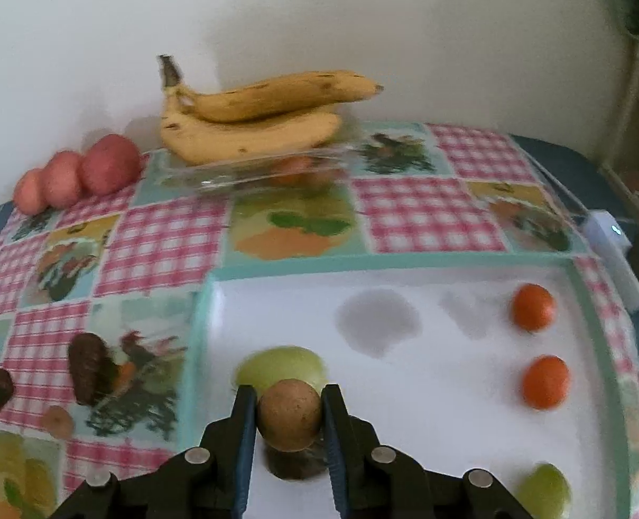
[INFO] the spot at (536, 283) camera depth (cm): 23
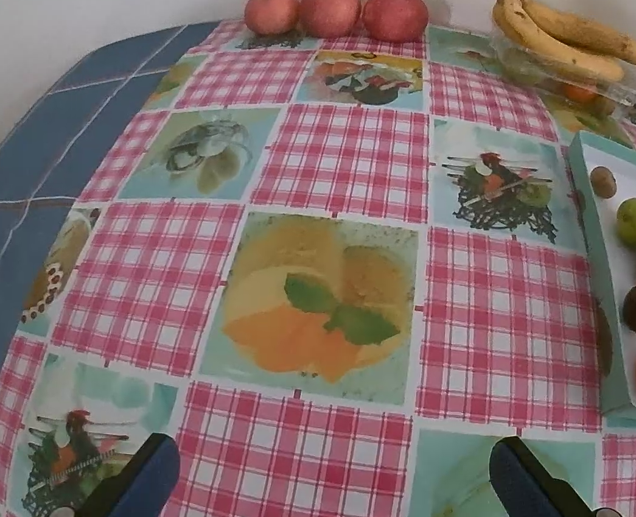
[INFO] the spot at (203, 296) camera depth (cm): 22
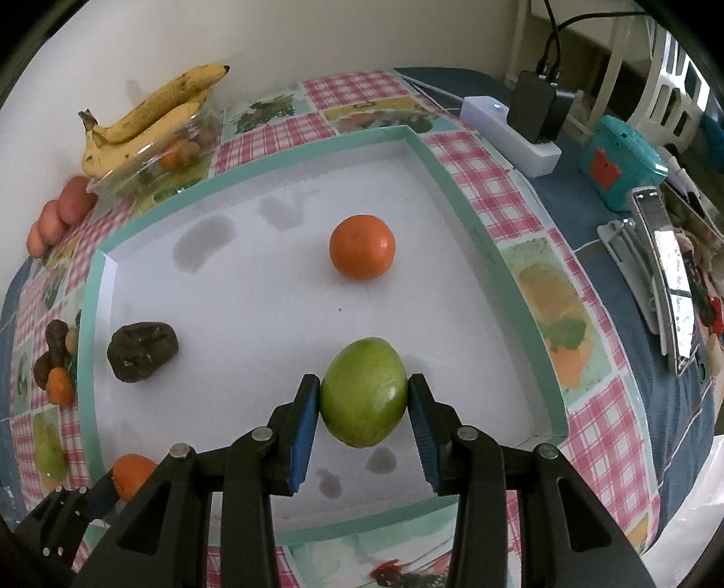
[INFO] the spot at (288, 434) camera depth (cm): 8
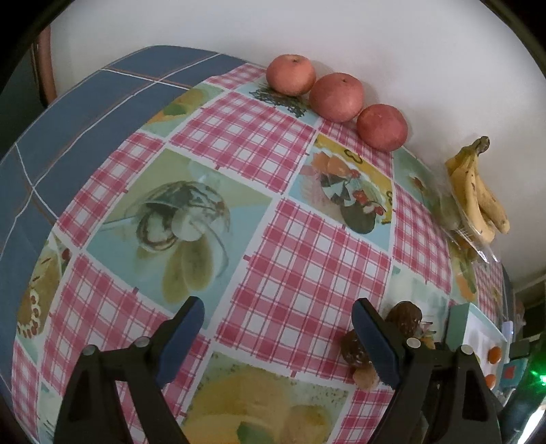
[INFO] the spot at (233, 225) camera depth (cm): 15
